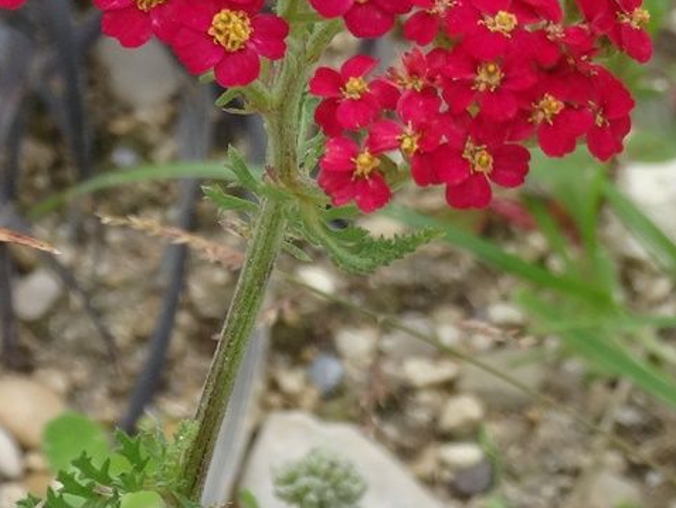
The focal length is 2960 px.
- nearer to lens (the spot at pixel (459, 115) / the spot at pixel (523, 463)): spot at pixel (459, 115)
- lens-to-spot at pixel (574, 48) distance (inches): 14.0
- sensor-to-spot at pixel (299, 65) distance (inches): 14.4
- the flower cluster stem branch at (233, 339) depth value (inches): 14.7
